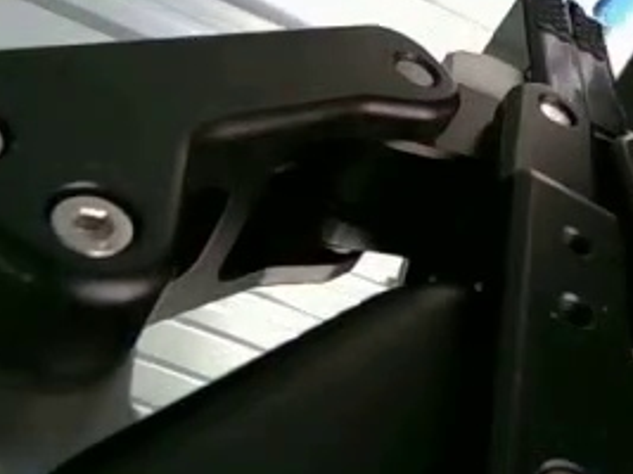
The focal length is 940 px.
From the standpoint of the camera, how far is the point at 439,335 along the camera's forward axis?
3.37 inches

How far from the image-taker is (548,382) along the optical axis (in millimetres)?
74

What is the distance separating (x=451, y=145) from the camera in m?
0.114

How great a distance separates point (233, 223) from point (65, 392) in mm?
30

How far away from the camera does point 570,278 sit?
87 mm

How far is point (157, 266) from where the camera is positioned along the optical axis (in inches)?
3.02

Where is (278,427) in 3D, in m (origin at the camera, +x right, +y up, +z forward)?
(-0.002, -0.014, 0.072)

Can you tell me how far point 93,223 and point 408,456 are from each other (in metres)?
0.030

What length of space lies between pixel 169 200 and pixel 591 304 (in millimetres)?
38

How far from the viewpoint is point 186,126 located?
0.090 metres

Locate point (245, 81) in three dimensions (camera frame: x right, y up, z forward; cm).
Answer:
(-0.7, 1.6, 9.8)

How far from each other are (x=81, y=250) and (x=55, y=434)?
14 millimetres

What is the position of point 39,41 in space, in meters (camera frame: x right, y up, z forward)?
(-0.121, 0.087, 0.433)

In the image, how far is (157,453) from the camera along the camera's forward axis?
0.068m

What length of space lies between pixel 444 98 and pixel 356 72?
0.038 feet

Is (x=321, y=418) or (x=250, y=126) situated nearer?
(x=321, y=418)

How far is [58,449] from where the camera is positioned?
75 millimetres

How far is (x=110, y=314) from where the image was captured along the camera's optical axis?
0.075 m

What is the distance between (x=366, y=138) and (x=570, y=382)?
4.3 cm
